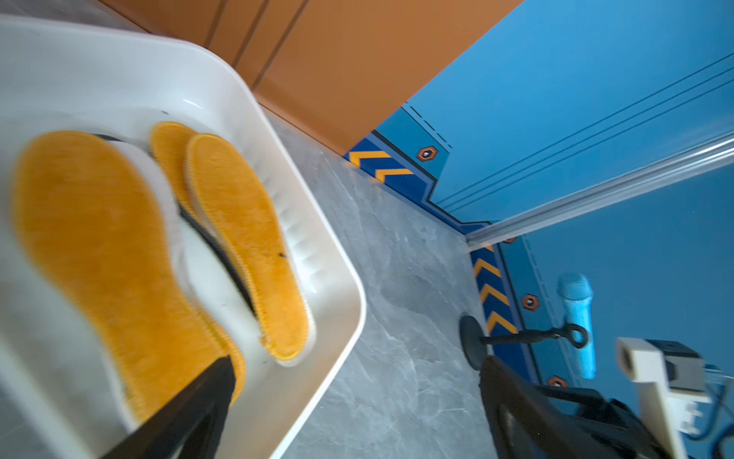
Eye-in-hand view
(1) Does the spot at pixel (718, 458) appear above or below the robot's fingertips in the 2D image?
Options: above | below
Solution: below
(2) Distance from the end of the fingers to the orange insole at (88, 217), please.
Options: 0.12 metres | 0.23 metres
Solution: 0.23 metres
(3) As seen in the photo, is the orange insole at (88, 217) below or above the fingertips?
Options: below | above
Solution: above
